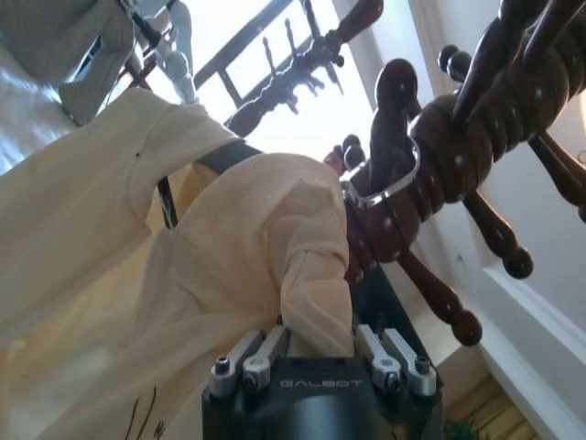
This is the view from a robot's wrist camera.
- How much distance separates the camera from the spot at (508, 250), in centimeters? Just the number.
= 34
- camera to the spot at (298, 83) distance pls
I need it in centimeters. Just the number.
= 110
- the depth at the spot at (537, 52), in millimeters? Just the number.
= 290
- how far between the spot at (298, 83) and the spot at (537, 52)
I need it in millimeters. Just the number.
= 888
